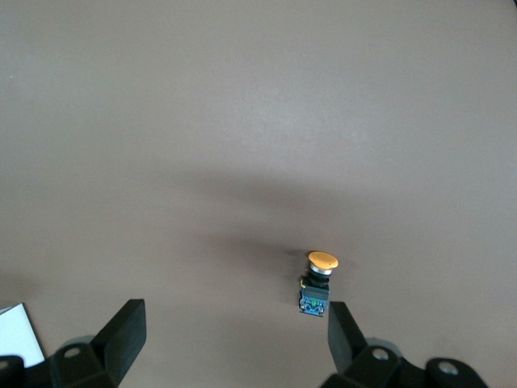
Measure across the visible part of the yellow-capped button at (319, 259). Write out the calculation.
Physical size: about 3.8 cm
Opposite edges: (308, 255), (336, 266)
Apparent size = sqrt((336 - 308)^2 + (266 - 255)^2) = 30 px
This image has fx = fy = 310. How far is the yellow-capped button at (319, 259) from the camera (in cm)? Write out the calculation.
Distance from the camera = focal length * physical size / apparent size = 310 * 3.8 / 30 = 39.3 cm
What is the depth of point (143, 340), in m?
0.148
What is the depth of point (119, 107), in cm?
41.6
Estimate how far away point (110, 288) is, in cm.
46.1
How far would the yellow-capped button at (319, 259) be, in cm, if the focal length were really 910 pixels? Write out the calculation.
Distance from the camera = focal length * physical size / apparent size = 910 * 3.8 / 30 = 115.3 cm
